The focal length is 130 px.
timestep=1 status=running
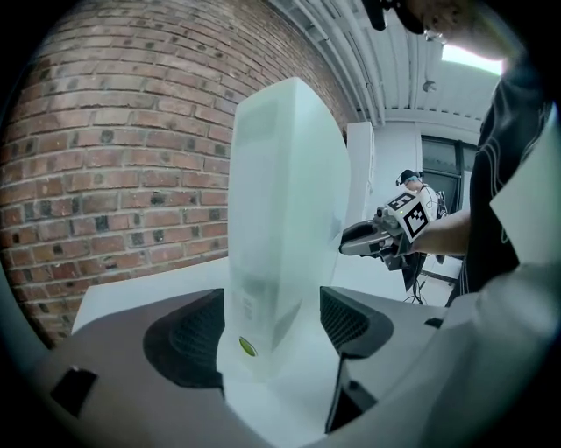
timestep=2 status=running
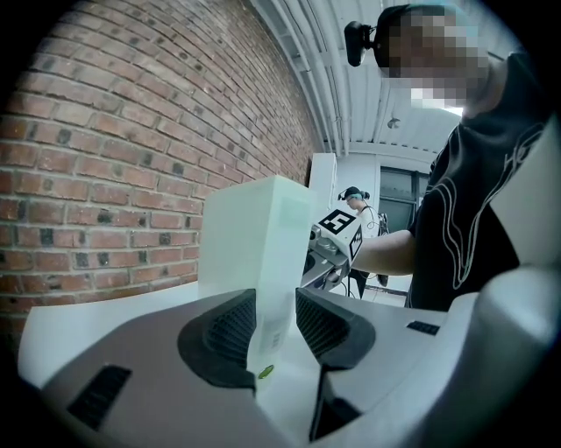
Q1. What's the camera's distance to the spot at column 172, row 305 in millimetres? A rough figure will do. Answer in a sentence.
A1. From the lens, the spot at column 172, row 305 is about 289 mm away.

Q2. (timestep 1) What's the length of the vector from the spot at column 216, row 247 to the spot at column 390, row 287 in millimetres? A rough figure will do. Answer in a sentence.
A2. Going straight from the spot at column 216, row 247 to the spot at column 390, row 287 covers 681 mm.

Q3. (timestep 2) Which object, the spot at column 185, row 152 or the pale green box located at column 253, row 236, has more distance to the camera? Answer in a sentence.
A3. Of the spot at column 185, row 152 and the pale green box located at column 253, row 236, the one farther from the camera is the spot at column 185, row 152.

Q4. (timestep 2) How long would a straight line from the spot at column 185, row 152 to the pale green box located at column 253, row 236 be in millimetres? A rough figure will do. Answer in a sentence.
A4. The pale green box located at column 253, row 236 lies at a distance from the spot at column 185, row 152 of about 471 mm.

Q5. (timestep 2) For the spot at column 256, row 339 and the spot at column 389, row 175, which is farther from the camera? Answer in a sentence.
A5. Of the spot at column 256, row 339 and the spot at column 389, row 175, the one with the larger depth is the spot at column 389, row 175.

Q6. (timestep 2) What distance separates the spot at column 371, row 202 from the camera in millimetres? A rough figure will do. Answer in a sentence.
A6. Judging by eye, the spot at column 371, row 202 is 2224 mm from the camera.

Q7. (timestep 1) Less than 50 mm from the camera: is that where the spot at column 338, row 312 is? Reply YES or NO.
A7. NO.

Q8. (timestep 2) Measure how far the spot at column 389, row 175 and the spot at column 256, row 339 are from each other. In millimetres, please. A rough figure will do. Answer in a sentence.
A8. Between the spot at column 389, row 175 and the spot at column 256, row 339, the distance is 3531 mm.

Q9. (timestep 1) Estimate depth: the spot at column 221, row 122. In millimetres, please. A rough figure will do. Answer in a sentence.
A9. Judging by eye, the spot at column 221, row 122 is 392 mm from the camera.

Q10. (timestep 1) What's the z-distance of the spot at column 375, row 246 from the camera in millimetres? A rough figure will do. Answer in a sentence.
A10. The depth of the spot at column 375, row 246 is 220 mm.

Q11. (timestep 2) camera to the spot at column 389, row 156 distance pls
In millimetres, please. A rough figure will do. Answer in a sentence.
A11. The camera sees the spot at column 389, row 156 at a depth of 2102 mm.

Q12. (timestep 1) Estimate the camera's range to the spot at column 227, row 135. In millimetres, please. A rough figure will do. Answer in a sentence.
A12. The spot at column 227, row 135 lies at roughly 423 mm from the camera.

